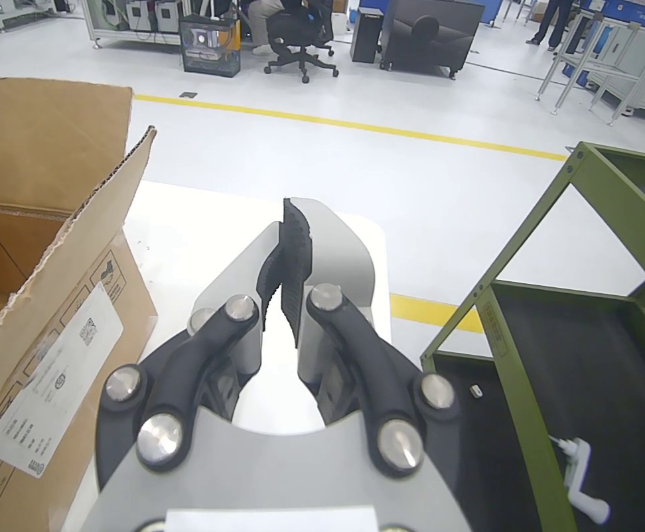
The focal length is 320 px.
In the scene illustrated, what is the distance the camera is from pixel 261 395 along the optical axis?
347 mm

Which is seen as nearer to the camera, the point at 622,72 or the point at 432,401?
the point at 432,401

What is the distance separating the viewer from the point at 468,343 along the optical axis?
1.136 m

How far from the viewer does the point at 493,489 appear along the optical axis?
30.10 inches

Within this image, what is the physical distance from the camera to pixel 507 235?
5.131ft

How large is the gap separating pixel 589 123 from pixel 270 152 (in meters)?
2.835

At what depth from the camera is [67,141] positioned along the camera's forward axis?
24.5cm

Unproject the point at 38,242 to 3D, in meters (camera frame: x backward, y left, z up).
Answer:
(-0.282, 0.283, 0.020)

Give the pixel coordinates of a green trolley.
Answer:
[528,245]

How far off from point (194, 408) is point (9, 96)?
353mm

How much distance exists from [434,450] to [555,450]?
0.636 meters

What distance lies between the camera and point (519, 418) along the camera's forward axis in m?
0.560

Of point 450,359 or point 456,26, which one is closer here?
point 450,359

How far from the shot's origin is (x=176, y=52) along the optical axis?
2776mm

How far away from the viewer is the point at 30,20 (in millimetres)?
3253

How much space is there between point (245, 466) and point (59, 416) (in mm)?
264

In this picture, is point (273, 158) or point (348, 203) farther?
point (273, 158)

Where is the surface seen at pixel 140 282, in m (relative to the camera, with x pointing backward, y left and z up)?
(-0.330, 0.199, -0.020)
